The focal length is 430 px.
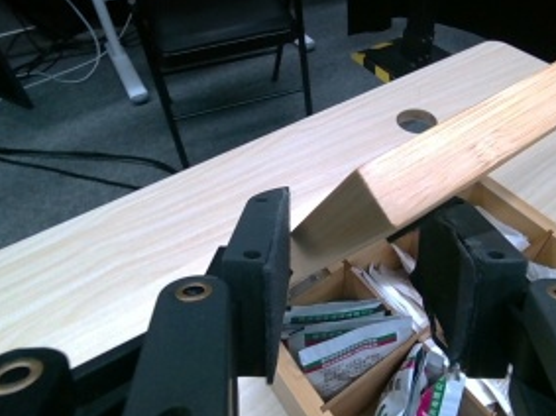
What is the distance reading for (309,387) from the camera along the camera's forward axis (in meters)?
0.240

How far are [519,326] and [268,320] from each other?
42mm

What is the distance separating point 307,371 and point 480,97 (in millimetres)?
449

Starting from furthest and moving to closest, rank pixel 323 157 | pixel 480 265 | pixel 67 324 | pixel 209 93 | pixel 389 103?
pixel 209 93 > pixel 389 103 > pixel 323 157 > pixel 67 324 > pixel 480 265

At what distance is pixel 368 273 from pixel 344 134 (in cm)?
23.8

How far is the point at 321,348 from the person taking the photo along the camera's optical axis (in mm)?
243

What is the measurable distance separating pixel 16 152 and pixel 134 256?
1.344 m

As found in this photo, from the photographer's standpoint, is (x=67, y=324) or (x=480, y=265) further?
(x=67, y=324)

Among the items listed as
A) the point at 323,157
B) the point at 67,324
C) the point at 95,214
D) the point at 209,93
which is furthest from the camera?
the point at 209,93

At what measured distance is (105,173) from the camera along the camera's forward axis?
142.9 centimetres

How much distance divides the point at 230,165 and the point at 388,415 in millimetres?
317

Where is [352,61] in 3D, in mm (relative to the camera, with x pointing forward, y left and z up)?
(1763, -315, 616)

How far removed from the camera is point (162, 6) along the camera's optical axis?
126.4 centimetres

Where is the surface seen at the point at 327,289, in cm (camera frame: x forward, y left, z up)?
(29.5, -3.5, -5.6)

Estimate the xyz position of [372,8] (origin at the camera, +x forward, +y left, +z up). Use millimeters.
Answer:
(1657, -376, 795)

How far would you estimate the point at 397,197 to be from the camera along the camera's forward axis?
0.235 feet

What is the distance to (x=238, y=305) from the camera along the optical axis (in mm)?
75

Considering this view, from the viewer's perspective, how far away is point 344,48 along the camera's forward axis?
1.842 metres

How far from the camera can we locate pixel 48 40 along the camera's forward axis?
2.022m

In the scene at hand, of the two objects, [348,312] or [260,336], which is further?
[348,312]

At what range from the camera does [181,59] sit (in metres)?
1.144

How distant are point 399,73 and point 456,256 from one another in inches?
64.28
